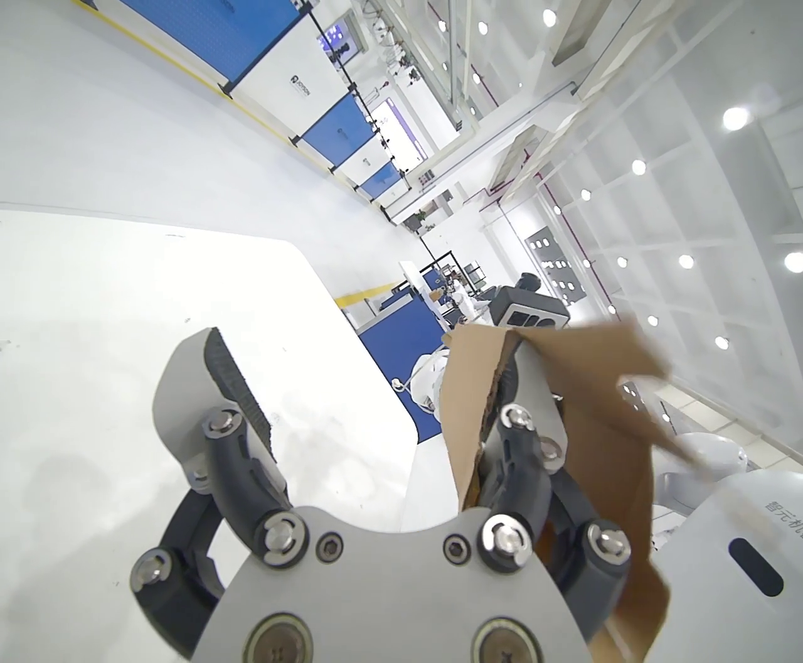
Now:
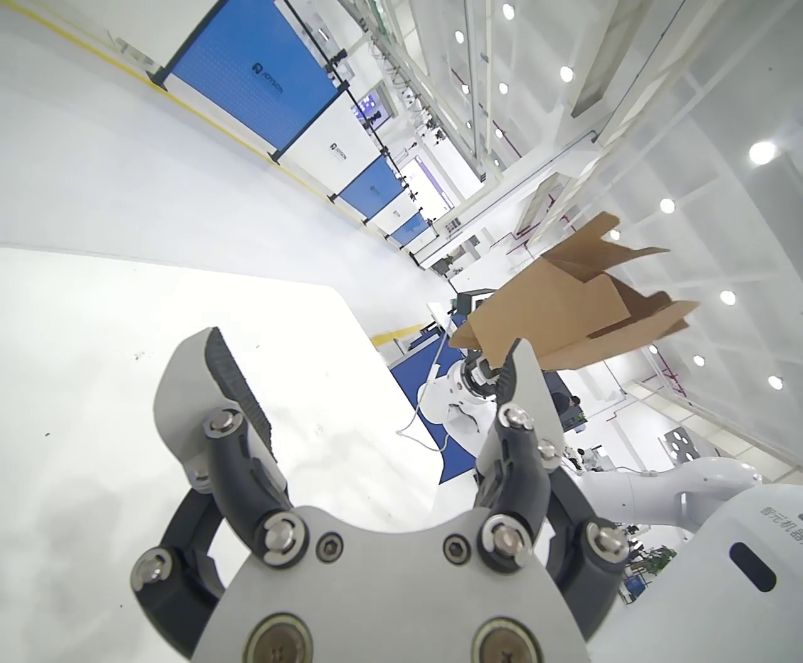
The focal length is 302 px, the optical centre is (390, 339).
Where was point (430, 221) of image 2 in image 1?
[402, 172]
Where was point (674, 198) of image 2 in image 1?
[646, 159]
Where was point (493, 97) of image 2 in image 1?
[472, 37]
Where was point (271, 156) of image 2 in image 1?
[222, 88]
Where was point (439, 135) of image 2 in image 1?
[413, 75]
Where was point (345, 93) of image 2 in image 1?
[308, 18]
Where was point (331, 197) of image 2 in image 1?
[293, 139]
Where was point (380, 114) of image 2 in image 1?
[348, 47]
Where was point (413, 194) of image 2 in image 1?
[384, 141]
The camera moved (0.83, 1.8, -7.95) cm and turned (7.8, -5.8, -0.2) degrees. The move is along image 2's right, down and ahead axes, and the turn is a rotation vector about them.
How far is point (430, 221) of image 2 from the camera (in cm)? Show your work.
In image 1: (402, 172)
Lens distortion: small
With the camera's turn undone = (402, 172) rotated by (-7.8, 5.8, 0.2) degrees = (432, 221)
Disparity in x = 432 - 430 = 2 px, too small to triangulate
Depth ≈ 646.1 cm
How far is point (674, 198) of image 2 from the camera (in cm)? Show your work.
In image 1: (646, 159)
Lens distortion: too large to triangulate
Depth ≈ 405.4 cm
